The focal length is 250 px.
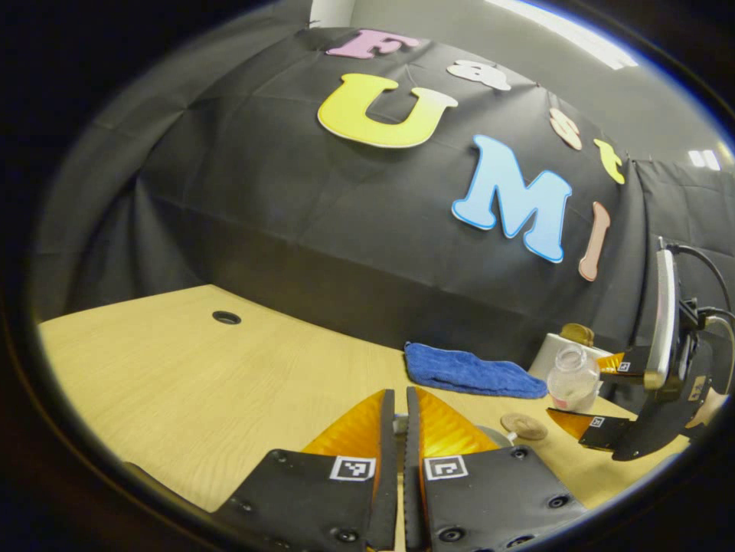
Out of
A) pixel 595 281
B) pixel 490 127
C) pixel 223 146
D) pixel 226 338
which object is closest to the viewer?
pixel 226 338

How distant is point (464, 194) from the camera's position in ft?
1.76

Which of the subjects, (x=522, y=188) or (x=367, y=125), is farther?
(x=522, y=188)

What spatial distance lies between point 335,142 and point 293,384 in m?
0.56

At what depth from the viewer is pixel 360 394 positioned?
12.33 inches

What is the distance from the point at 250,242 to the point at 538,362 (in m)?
0.84

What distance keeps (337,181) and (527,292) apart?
23.12 inches

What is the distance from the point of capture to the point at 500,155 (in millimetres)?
537

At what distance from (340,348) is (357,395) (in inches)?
6.65

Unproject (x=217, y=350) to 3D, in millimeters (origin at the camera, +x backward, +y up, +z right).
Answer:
(-291, -117, -221)

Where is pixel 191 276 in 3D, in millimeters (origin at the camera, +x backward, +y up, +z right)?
(-525, 4, -465)

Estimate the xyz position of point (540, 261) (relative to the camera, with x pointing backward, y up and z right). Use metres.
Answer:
(-0.560, 0.052, 0.477)

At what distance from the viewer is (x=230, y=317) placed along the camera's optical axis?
422 millimetres

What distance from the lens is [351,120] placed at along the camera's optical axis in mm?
490

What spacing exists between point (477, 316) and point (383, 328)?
0.24 m

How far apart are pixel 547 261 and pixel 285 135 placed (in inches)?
31.45

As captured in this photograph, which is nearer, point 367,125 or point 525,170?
point 367,125

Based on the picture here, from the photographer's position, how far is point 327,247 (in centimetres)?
52.9

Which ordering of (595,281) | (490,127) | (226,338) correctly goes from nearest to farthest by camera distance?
(226,338) < (490,127) < (595,281)

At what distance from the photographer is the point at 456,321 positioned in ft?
1.85

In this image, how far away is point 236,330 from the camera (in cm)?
38.7

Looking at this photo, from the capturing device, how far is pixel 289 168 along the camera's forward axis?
19.54 inches
